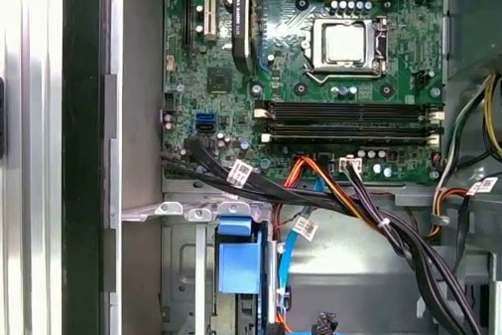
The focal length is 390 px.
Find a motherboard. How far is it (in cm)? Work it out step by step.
Pixel: (303, 46)
Endpoints: (165, 60), (442, 62)
Size in the image = √((442 − 165)² + (62 − 60)²) = 277 px
Real size ≈ 24.3 cm
Distance from the camera = focal length × real size / size in the image = 390 × 24.3 / 277 = 34.2 cm
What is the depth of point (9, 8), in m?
0.36
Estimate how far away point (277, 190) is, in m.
0.28
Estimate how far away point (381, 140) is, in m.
0.33
